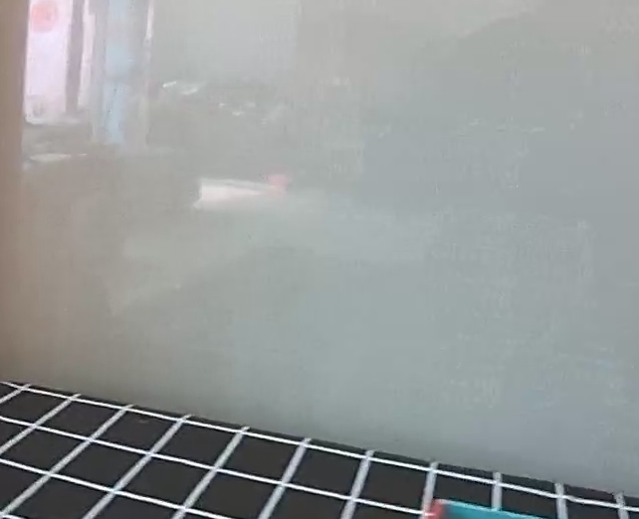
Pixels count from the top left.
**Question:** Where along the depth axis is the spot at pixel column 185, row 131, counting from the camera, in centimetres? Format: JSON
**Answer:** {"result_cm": 48.4}

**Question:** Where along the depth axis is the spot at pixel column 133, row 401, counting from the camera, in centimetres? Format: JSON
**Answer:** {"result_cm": 51.7}

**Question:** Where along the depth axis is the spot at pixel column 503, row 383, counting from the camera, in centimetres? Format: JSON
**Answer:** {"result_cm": 46.4}

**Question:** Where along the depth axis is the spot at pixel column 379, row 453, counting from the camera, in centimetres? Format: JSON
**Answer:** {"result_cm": 43.8}

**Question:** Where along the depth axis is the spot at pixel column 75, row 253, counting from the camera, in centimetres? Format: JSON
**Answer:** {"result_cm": 51.3}

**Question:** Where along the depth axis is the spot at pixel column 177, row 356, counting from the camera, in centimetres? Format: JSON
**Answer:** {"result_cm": 50.7}

